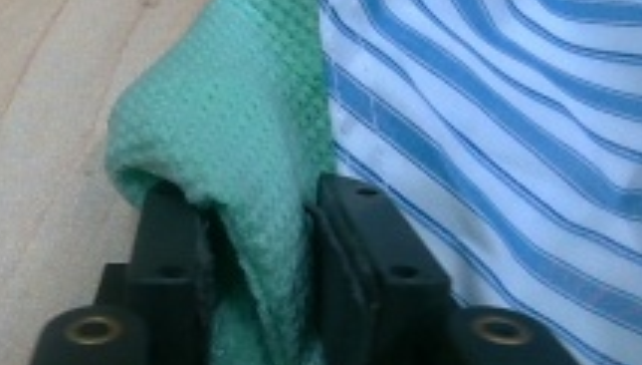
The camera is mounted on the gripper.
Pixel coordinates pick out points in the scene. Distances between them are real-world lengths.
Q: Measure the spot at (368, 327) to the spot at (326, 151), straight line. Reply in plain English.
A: The spot at (368, 327) and the spot at (326, 151) are 4.2 cm apart.
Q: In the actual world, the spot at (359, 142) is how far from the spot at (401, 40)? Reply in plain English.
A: As the crow flies, the spot at (359, 142) to the spot at (401, 40) is 2.3 cm.
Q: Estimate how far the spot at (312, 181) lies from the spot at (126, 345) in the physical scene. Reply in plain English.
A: The segment joining the spot at (126, 345) and the spot at (312, 181) has a length of 4.9 cm.
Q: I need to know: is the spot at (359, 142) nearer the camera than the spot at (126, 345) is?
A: no
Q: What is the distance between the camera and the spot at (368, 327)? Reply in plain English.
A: Seen from the camera, the spot at (368, 327) lies at a depth of 7.5 cm.
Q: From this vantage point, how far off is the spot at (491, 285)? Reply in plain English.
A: As far as I can tell, the spot at (491, 285) is 10.7 cm from the camera.
